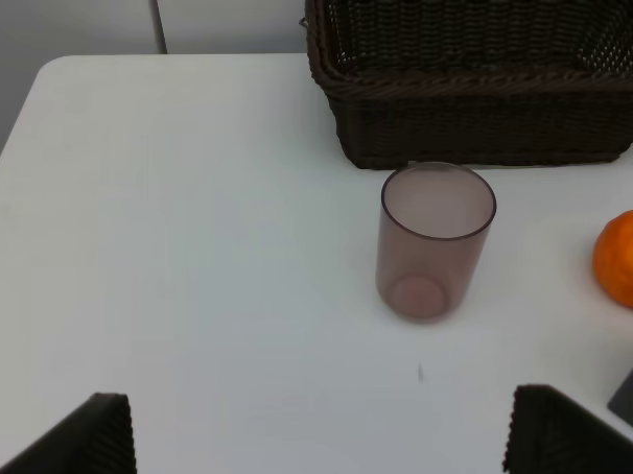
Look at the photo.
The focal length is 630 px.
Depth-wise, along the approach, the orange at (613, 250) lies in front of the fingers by 11.7in.
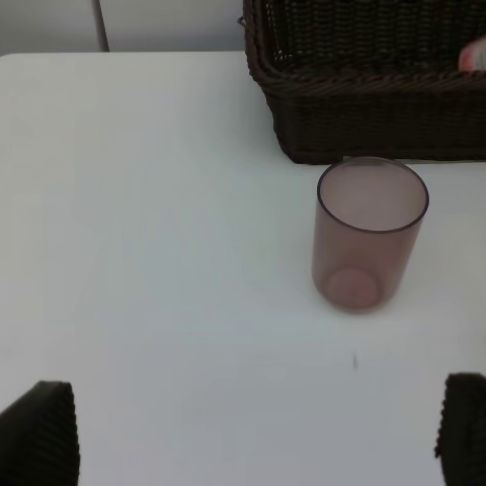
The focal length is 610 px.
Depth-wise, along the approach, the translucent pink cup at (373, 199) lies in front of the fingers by 11.2in.
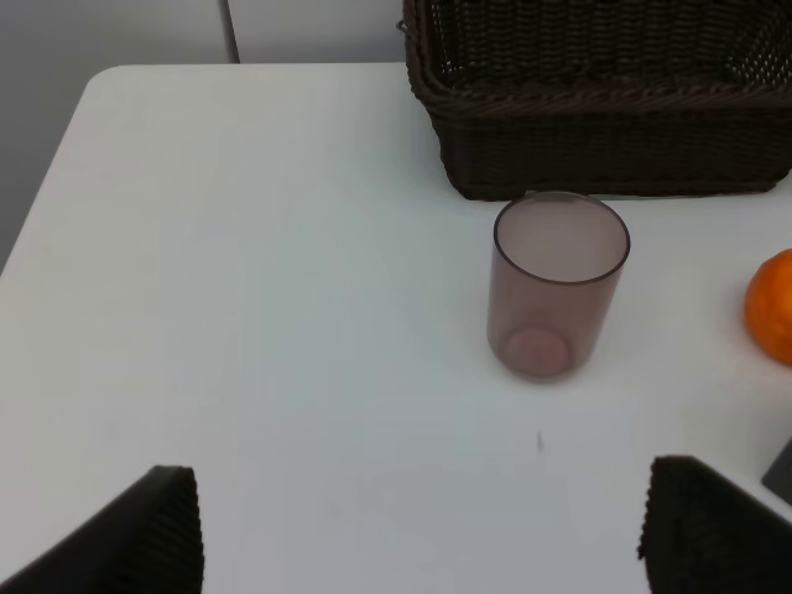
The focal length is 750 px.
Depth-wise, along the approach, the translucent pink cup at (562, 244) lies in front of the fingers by 11.2in.
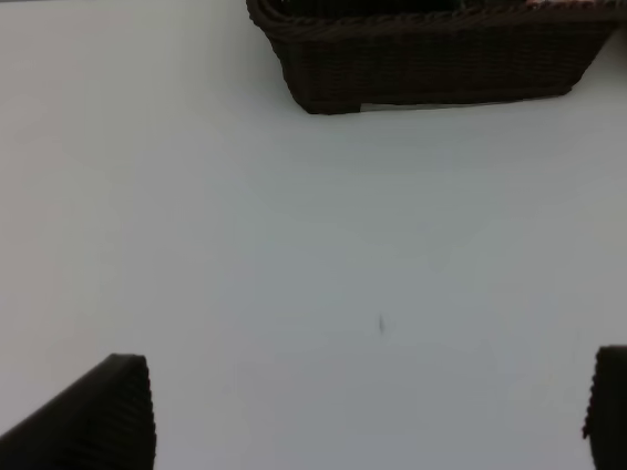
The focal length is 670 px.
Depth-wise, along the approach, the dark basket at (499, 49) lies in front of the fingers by 15.7in.
